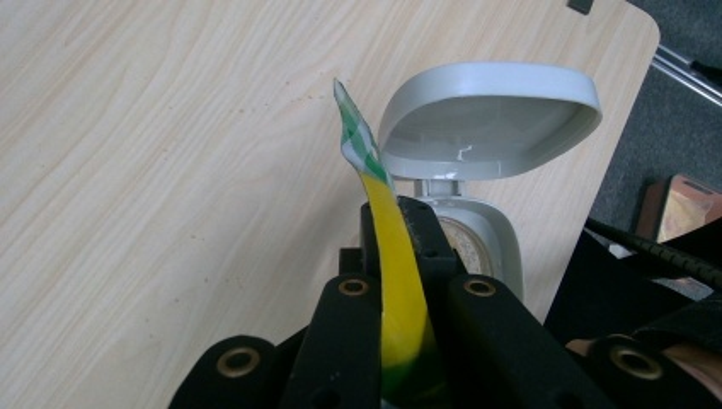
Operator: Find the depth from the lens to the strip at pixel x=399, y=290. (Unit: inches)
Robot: 3.0 in.
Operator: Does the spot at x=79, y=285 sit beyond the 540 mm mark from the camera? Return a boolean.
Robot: False
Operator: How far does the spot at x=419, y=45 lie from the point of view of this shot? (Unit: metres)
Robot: 0.316 m.
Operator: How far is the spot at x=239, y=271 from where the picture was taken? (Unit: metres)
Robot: 0.262 m.
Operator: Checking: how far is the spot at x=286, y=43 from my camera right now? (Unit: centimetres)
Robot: 30.2 cm.
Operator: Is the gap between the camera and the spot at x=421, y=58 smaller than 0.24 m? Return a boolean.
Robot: False
